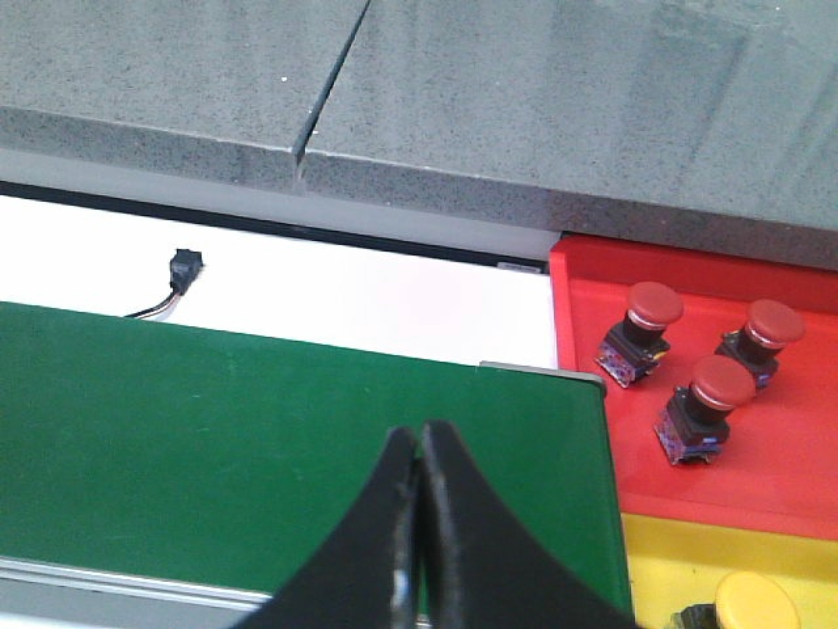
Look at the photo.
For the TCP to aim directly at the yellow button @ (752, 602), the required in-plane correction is 15.1 cm right and 16.4 cm down.
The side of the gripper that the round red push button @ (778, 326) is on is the right.
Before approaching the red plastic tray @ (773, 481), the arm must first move 23.4 cm right and 19.5 cm down.
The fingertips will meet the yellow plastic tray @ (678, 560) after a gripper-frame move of 15.3 cm right, 21.0 cm down and 21.2 cm forward.
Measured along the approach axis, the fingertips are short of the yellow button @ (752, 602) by 13.4 cm.
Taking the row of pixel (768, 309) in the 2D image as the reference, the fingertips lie below it.
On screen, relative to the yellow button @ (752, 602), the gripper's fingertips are higher.
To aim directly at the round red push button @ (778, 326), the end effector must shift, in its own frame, down.
